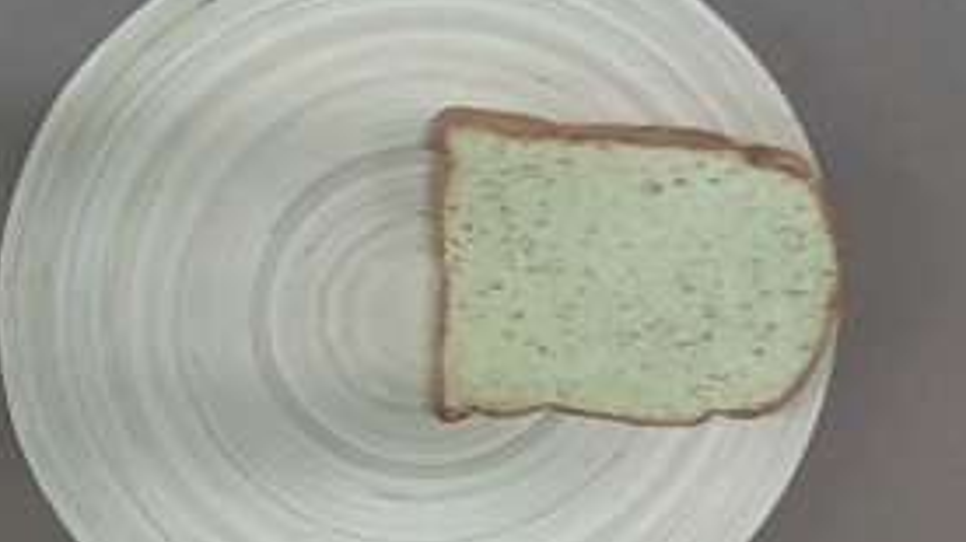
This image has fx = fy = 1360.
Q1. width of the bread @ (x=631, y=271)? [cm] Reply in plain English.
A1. For the bread @ (x=631, y=271), the width is 14.2 centimetres.

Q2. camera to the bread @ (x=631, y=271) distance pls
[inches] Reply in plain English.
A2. Along the camera's viewing axis, the bread @ (x=631, y=271) is 19.0 inches out.

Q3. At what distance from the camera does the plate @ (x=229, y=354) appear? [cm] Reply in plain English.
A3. In this image, the depth of the plate @ (x=229, y=354) is roughly 50.8 centimetres.

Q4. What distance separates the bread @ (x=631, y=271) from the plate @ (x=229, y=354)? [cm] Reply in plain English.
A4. The estimated distance from the plate @ (x=229, y=354) to the bread @ (x=631, y=271) is 15.3 centimetres.

